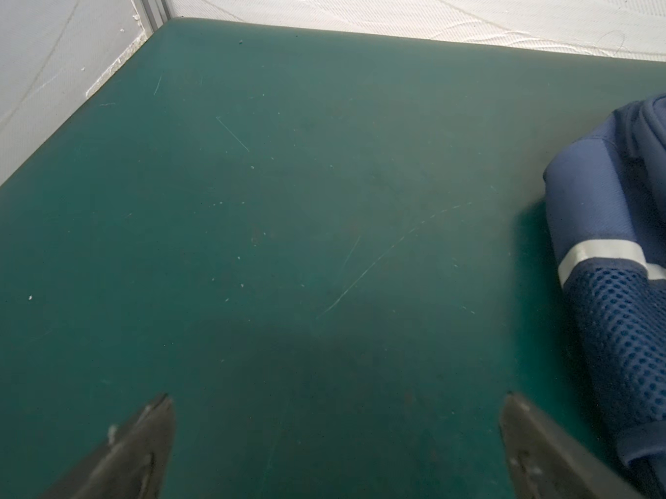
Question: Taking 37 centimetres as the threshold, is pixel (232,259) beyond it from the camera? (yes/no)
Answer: No.

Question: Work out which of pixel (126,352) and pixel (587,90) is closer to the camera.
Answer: Pixel (126,352).

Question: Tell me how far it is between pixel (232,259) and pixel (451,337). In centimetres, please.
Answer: 13.0 centimetres.

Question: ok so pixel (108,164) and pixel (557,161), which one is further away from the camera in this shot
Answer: Pixel (108,164).

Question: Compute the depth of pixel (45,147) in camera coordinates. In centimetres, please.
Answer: 26.7 centimetres.

